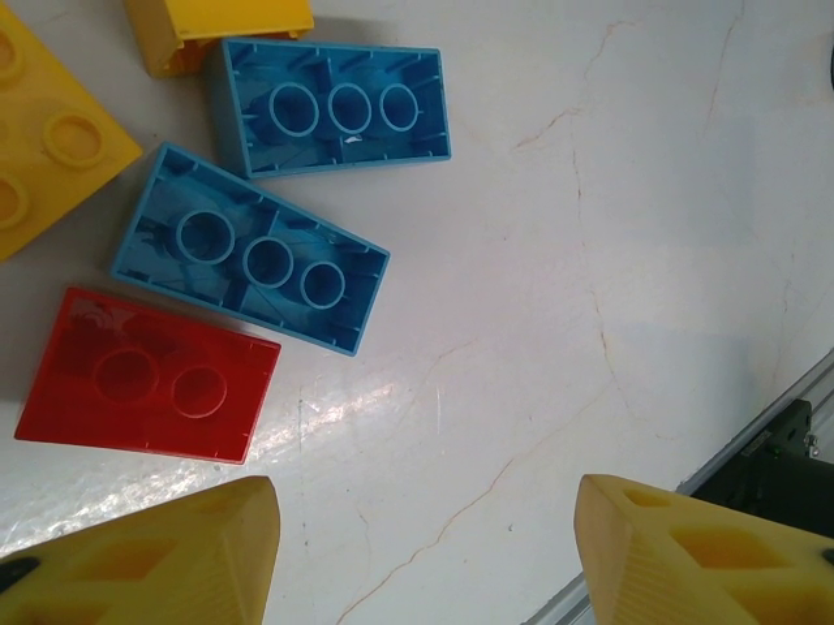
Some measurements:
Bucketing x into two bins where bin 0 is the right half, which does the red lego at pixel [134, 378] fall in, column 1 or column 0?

Column 1.

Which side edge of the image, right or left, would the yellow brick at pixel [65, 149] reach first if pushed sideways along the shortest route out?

Left.

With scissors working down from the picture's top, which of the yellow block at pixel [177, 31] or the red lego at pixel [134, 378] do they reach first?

The yellow block.

